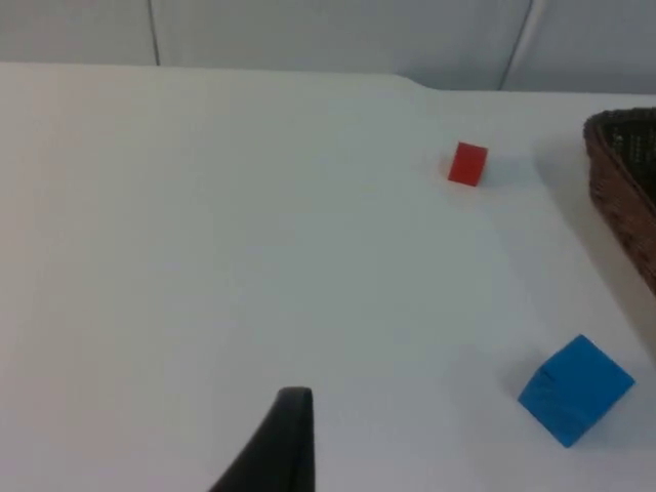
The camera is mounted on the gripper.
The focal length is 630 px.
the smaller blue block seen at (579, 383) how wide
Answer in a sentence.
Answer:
I'd put it at 2.6 in.
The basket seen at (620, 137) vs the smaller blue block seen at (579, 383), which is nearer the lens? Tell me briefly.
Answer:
The smaller blue block, by the look of it.
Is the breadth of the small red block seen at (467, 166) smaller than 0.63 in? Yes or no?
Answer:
No.
